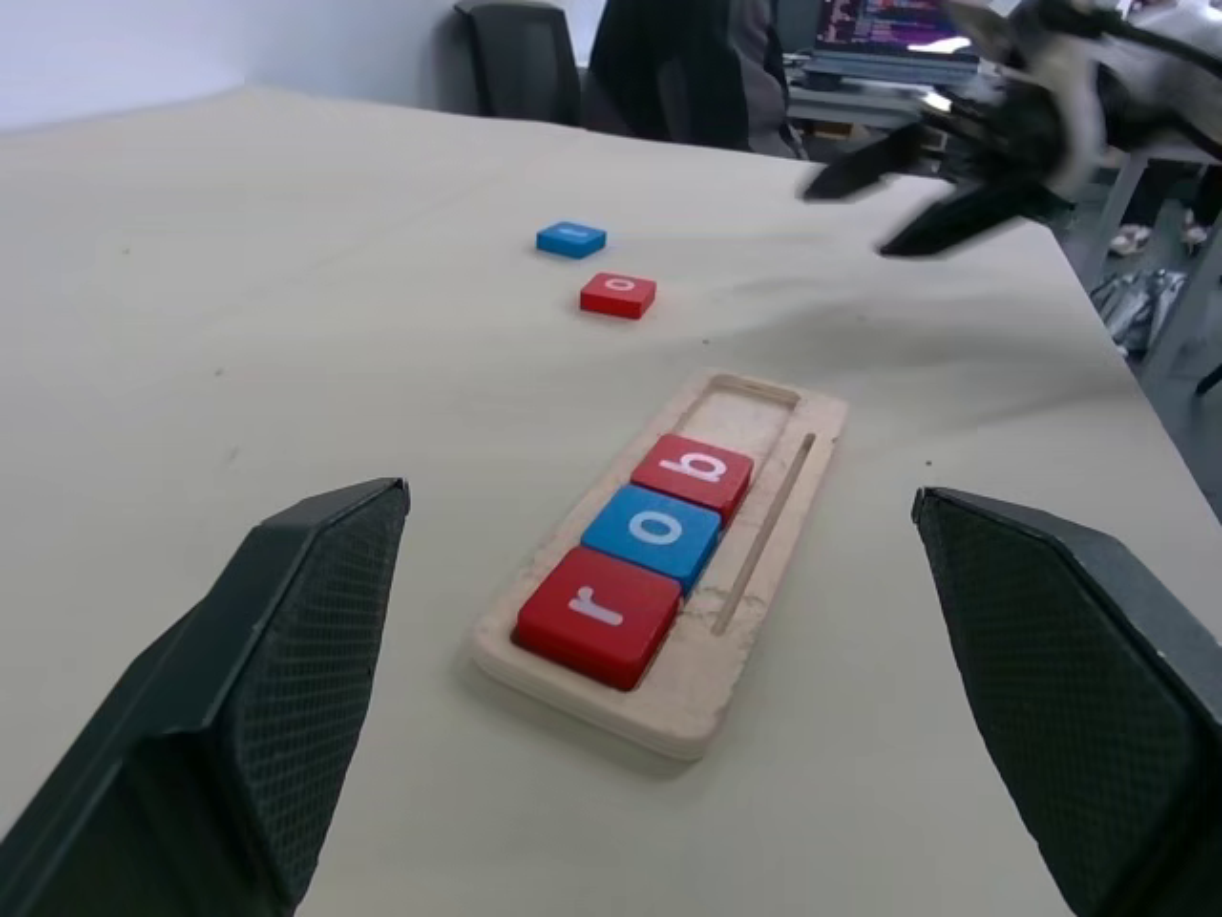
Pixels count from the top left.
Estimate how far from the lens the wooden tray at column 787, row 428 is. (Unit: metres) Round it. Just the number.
0.25
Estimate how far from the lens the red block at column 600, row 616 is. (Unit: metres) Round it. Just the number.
0.16
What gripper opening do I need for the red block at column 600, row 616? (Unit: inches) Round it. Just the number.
1
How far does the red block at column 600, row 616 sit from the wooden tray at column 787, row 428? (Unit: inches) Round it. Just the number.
5
